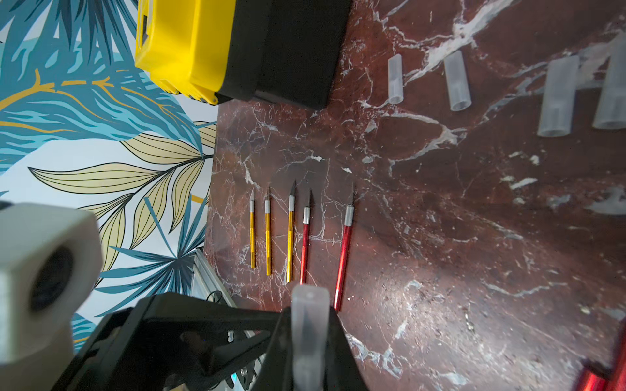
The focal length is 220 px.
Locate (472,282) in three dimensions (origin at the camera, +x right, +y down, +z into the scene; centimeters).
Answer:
(11.9, 6.0, 15.7)

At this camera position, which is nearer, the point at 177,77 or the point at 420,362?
the point at 420,362

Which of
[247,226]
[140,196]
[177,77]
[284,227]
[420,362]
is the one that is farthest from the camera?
[140,196]

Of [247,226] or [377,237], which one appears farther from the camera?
[247,226]

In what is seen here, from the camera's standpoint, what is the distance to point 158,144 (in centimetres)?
57.3

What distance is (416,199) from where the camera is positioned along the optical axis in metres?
0.189

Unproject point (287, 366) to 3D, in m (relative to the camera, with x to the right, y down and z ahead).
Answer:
(-0.006, 0.048, 0.064)

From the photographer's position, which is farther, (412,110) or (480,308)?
(412,110)

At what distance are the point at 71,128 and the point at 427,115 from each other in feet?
2.203

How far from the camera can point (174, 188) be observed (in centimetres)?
61.5

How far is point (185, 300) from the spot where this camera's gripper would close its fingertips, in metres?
0.083

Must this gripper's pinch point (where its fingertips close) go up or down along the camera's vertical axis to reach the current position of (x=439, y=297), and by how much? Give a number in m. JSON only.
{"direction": "down", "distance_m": 0.026}

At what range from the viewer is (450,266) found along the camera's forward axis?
0.169 meters

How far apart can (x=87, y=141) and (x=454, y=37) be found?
68.2 cm

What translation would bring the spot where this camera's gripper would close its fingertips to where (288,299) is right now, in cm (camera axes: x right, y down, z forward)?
(-2.9, 9.6, 22.6)

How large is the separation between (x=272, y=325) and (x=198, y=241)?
64.3 cm

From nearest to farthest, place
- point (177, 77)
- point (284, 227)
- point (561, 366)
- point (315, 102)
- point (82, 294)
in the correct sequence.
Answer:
point (82, 294)
point (561, 366)
point (177, 77)
point (315, 102)
point (284, 227)

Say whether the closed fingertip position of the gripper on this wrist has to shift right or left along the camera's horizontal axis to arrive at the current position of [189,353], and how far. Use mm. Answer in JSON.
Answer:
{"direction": "left", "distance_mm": 69}

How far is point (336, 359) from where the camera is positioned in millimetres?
66

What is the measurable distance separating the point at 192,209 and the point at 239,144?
30.4 cm

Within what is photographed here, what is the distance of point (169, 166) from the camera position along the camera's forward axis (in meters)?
0.597

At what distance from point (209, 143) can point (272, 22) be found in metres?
0.524

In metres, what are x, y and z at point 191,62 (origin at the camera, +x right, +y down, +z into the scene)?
(-0.087, -0.091, 0.166)

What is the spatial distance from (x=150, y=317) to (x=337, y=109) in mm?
243

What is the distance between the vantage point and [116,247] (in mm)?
558

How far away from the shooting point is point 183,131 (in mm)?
603

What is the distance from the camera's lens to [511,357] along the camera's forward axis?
0.141m
